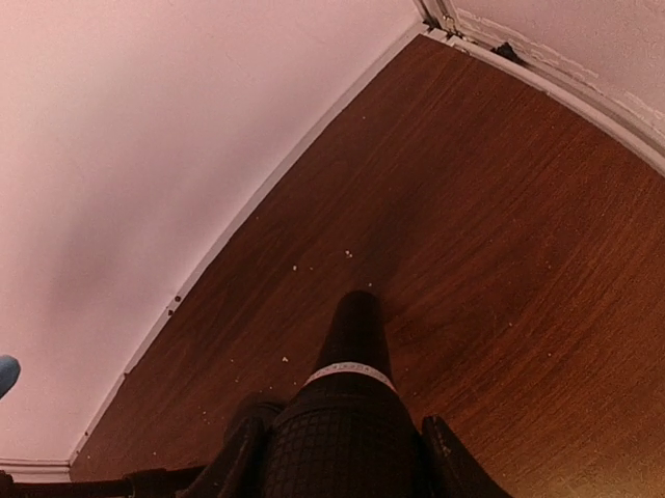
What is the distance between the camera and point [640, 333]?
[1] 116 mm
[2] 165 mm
2

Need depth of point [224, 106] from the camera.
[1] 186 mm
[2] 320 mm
2

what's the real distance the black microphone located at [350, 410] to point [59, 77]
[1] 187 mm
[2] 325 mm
2

